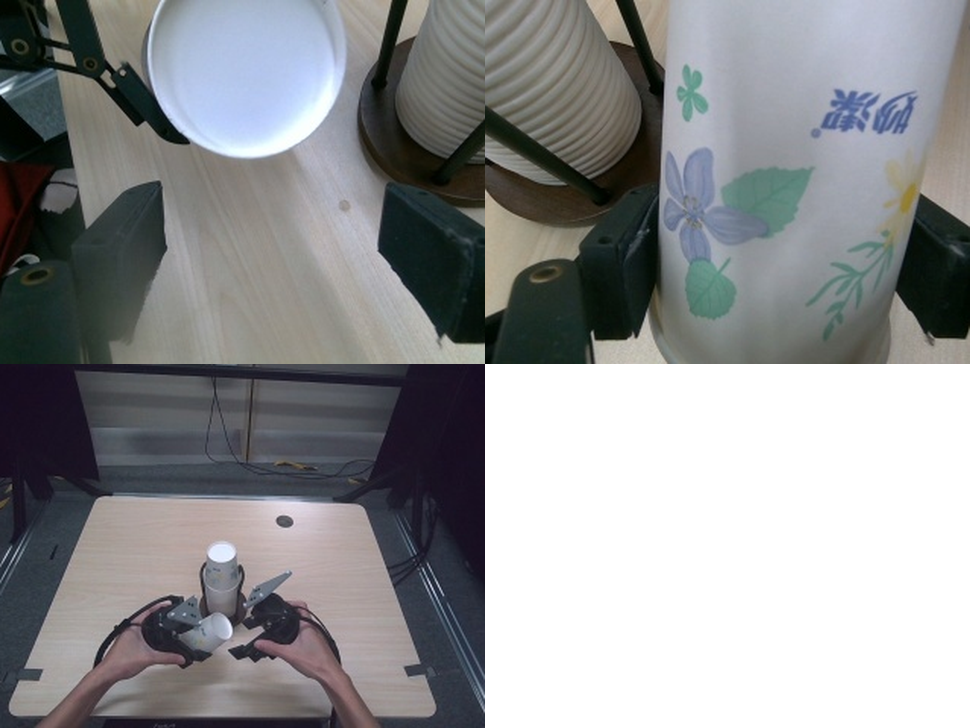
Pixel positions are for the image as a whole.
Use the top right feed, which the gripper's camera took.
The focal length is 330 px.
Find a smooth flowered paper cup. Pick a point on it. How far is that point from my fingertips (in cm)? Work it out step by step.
Where the fingertips would meet: at (764, 203), depth ≈ 11.4 cm
Smooth flowered paper cup: at (779, 175), depth ≈ 4.8 cm
Ahead = object depth - fingertip depth = 4.8 - 11.4 = -6.6 cm
Right of the fingertips ≈ -0.3 cm
Down from the fingertips ≈ -0.8 cm
Distance = sqrt(ahead^2 + right^2 + down^2) = sqrt((-6.6)^2 + (-0.3)^2 + (-0.8)^2) = 6.7 cm
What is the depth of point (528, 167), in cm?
13.8
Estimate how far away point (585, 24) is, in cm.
11.5
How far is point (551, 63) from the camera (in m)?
0.102
